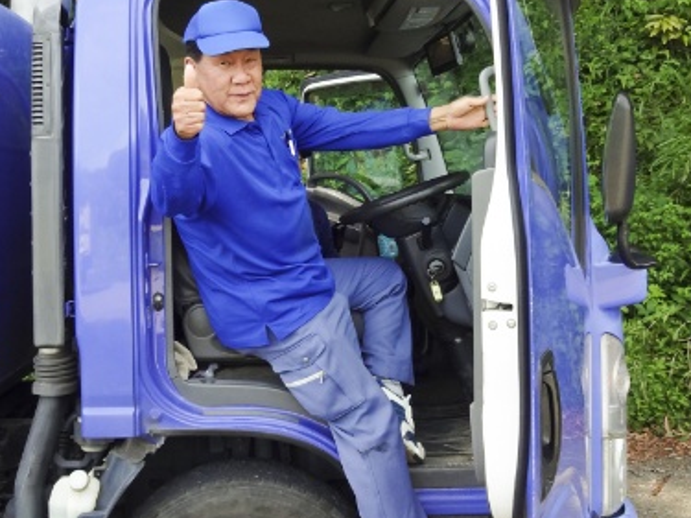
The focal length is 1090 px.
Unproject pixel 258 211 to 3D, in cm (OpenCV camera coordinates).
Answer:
(-24, -13, 298)

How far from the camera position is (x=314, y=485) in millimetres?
3095

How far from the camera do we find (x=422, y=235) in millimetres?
3573

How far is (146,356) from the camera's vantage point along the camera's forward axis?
2897 mm

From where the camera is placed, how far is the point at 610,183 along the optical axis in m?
3.05

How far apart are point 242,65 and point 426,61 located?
1.19 metres

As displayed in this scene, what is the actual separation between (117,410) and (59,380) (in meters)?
0.20

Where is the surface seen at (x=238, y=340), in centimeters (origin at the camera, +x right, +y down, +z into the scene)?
(-30, 22, 300)

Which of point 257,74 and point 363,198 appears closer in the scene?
point 257,74

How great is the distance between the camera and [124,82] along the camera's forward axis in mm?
2858

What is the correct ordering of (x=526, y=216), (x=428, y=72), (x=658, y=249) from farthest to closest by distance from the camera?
1. (x=658, y=249)
2. (x=428, y=72)
3. (x=526, y=216)

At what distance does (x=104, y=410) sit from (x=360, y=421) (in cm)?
68

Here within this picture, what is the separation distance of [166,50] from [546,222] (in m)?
1.40

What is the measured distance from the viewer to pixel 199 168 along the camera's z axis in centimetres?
273

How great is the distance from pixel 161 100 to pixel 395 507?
128 centimetres

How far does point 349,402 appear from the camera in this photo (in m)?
2.92

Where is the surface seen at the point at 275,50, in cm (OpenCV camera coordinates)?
(-26, -78, 401)

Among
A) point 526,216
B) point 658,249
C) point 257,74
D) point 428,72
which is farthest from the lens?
point 658,249

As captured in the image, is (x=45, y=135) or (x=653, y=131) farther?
(x=653, y=131)

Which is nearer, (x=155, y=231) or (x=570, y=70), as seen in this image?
(x=155, y=231)

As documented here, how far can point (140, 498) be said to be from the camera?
3.17m

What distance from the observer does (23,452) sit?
318 centimetres

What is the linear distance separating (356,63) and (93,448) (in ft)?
6.22
